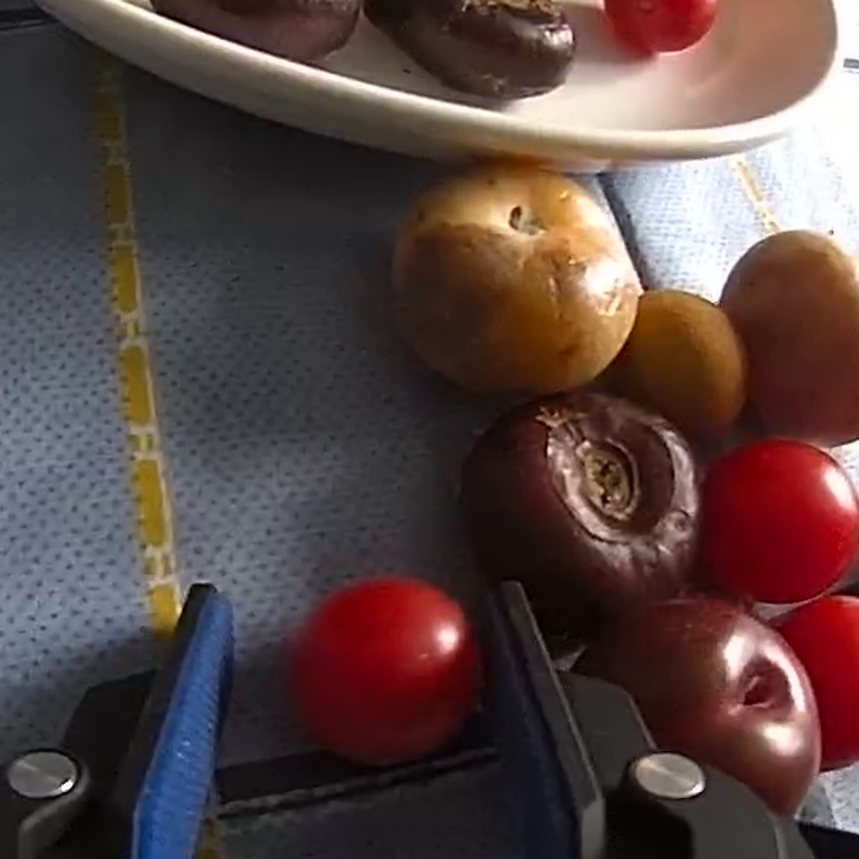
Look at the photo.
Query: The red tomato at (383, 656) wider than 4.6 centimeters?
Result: No
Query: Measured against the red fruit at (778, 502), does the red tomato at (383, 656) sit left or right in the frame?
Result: left
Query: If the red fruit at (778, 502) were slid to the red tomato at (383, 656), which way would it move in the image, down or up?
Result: down
